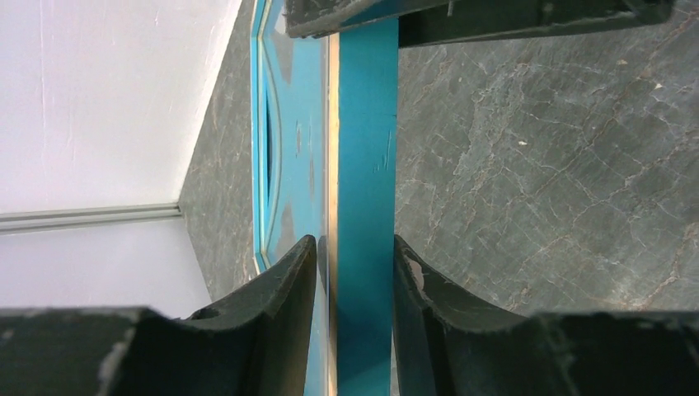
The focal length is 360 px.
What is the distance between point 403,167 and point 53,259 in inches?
29.28

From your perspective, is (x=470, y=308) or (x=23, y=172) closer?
(x=470, y=308)

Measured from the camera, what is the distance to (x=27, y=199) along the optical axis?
675 millimetres

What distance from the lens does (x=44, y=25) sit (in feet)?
1.595

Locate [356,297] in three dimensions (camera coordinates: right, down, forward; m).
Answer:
(0.000, 0.033, 0.121)

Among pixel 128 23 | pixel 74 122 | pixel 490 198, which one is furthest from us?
pixel 74 122

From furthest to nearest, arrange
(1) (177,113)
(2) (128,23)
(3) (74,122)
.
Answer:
(1) (177,113), (3) (74,122), (2) (128,23)

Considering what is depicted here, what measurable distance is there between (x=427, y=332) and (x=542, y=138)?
22.3cm

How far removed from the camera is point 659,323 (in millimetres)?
33

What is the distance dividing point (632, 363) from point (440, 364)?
0.034 m

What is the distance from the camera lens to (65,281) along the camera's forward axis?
2.218ft

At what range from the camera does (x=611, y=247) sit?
0.221 metres

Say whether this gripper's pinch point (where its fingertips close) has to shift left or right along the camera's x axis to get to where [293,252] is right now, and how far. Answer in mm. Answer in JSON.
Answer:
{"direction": "left", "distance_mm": 19}

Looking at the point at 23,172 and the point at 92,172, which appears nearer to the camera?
the point at 23,172

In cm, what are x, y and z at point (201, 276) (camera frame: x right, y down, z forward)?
(-32.9, 16.6, 76.0)

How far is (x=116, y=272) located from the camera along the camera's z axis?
73.5cm

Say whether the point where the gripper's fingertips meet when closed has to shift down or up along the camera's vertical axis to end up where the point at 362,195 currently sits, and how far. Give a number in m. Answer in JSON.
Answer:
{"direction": "up", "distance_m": 0.020}

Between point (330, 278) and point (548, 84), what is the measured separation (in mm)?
213

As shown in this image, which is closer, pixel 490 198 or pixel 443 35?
pixel 443 35

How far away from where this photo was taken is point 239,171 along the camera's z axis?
1.932 ft

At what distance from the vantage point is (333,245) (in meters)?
0.119

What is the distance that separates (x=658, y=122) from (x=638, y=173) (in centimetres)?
3.0

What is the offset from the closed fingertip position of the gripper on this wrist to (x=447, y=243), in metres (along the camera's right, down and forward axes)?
(0.082, 0.020, 0.160)

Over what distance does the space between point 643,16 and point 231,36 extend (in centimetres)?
61.0

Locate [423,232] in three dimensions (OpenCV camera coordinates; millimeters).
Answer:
(62, 30, 326)

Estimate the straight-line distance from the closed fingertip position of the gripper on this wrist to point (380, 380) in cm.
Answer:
5.3

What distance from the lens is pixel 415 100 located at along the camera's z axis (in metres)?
0.324
